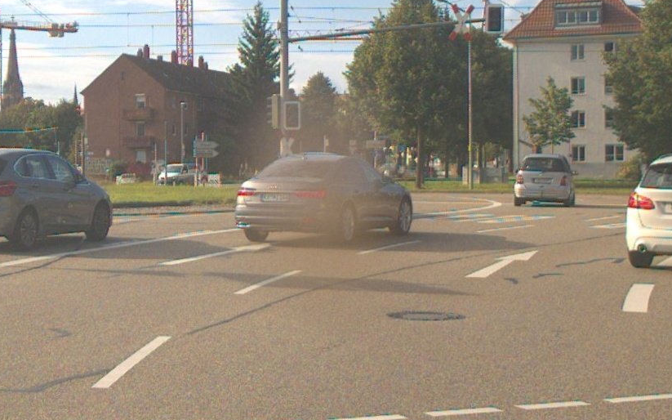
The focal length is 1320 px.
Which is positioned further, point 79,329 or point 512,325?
point 512,325

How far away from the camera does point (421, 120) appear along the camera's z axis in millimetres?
80225

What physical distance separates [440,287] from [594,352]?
194 inches

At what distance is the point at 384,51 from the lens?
77.8m

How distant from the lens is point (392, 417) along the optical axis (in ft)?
26.4

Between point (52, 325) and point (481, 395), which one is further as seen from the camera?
point (52, 325)

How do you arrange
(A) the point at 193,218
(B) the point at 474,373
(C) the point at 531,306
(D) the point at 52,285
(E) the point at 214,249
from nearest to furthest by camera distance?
(B) the point at 474,373, (C) the point at 531,306, (D) the point at 52,285, (E) the point at 214,249, (A) the point at 193,218

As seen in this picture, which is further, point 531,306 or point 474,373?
point 531,306

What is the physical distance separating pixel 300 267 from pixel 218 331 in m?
6.53

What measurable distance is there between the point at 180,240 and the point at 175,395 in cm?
1396

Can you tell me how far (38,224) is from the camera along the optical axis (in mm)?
20748

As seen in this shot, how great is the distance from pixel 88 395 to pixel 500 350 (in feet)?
12.3

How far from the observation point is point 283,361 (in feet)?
33.1

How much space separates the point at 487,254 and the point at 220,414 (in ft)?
42.5

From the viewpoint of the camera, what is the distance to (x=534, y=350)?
11.1 m

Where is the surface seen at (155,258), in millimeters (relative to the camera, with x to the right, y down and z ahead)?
(-2610, 675, 19013)

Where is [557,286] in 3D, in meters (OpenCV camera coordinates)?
(2.61, 0.86, 16.19)

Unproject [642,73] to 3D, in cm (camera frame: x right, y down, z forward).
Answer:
(1470, -632, 6605)

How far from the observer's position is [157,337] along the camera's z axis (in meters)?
11.1

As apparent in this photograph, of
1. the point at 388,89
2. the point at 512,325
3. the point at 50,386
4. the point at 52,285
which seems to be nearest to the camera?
the point at 50,386

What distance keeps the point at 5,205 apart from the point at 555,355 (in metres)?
11.4

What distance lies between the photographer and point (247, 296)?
14.4 meters

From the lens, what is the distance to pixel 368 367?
9868mm
